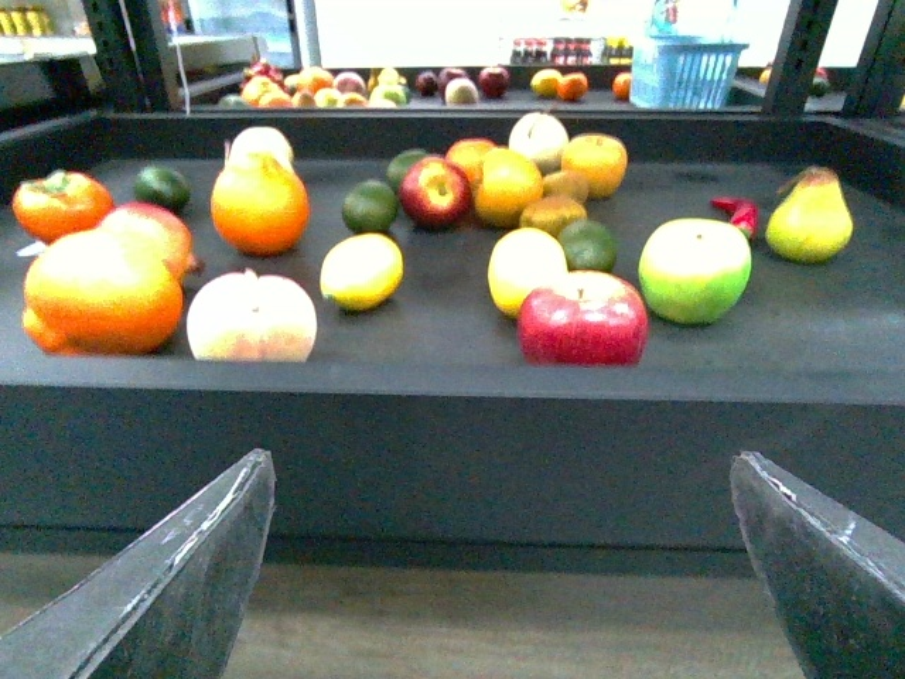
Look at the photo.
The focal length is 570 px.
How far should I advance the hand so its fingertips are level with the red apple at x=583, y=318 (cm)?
23.5 cm.
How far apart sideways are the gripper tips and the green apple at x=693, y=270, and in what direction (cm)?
Right: 17.5 cm.
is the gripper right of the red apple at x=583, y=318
No.
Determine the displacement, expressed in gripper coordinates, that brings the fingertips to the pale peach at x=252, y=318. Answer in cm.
Left: 13.2 cm, then down: 8.9 cm, then forward: 23.3 cm.
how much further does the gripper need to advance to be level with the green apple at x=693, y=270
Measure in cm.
32.6 cm.
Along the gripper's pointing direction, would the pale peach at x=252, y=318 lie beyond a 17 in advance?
No.
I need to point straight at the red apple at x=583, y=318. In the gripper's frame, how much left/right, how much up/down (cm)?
Right: 7.2 cm, then down: 9.0 cm.
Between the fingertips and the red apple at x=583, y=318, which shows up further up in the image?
The red apple at x=583, y=318.
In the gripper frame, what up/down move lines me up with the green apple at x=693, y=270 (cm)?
Down: 9.5 cm.
